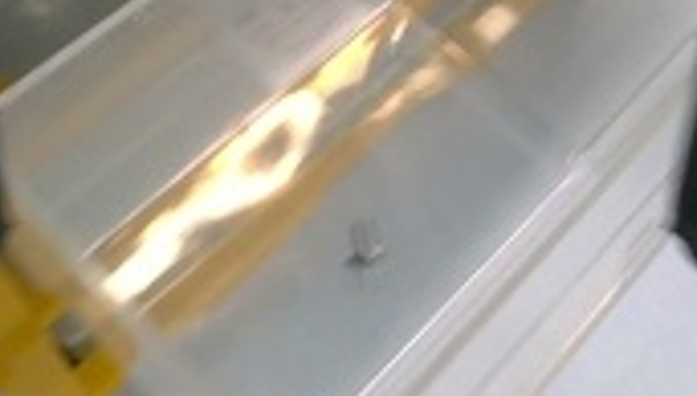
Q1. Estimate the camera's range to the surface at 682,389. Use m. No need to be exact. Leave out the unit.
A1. 0.42

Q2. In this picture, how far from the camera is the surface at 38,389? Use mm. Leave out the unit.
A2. 311

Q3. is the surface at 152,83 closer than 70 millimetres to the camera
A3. no

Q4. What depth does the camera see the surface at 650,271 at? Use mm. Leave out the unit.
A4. 448

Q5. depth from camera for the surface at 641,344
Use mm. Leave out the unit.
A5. 430

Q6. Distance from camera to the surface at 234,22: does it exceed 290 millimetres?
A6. no

